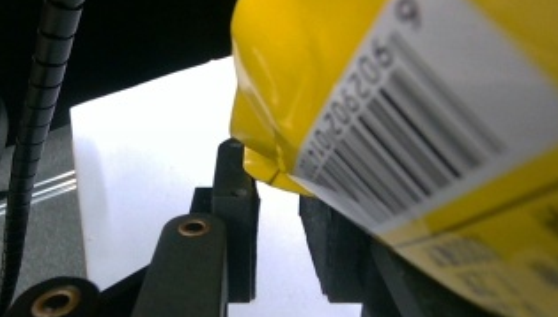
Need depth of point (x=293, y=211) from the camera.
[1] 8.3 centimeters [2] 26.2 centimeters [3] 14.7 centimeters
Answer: 2
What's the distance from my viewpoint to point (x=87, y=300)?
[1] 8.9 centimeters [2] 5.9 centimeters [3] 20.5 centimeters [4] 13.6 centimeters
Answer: 2
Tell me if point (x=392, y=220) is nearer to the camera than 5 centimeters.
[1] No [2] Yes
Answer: 1
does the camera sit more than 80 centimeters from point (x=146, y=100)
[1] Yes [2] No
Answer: 2
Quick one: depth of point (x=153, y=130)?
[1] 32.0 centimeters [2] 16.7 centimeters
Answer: 1
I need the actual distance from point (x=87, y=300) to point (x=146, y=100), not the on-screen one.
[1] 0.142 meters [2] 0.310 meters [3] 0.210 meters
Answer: 2
